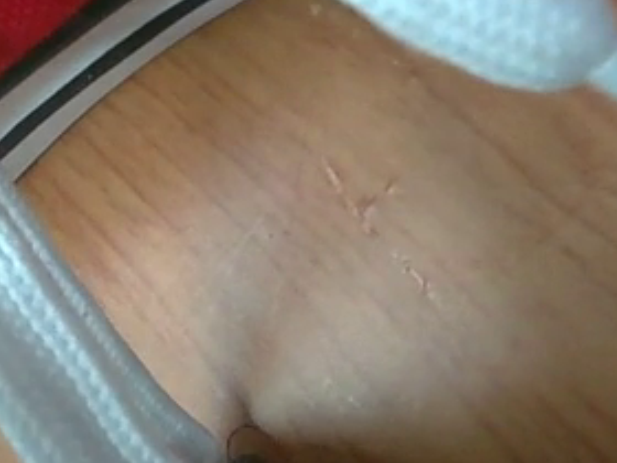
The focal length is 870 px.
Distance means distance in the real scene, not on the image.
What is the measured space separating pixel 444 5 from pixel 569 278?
0.153ft

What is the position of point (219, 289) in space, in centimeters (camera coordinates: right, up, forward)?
(-1.1, -0.7, 10.1)

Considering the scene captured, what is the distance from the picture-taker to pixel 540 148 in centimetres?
8.5

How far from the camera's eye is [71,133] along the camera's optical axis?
10.9 cm

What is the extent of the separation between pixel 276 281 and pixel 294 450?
1.9 cm

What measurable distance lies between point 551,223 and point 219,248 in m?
0.037

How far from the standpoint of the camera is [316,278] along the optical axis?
0.313ft

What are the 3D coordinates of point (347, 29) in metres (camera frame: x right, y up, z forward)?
(0.004, 0.022, 0.093)

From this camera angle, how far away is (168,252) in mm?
103

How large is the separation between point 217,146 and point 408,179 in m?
0.023

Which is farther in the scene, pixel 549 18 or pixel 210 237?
pixel 210 237

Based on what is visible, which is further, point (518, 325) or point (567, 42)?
point (518, 325)

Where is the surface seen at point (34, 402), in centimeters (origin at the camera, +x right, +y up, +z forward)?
(-2.0, -1.2, 6.0)

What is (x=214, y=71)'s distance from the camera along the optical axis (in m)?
0.100

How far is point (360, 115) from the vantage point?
9.2 centimetres

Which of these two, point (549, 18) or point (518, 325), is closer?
point (549, 18)

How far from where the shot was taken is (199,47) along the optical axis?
10.1 centimetres

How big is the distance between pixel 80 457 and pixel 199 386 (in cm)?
4.0

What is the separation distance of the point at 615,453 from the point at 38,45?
64 millimetres

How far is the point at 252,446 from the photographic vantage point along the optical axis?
0.325ft

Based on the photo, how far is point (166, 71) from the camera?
103 millimetres
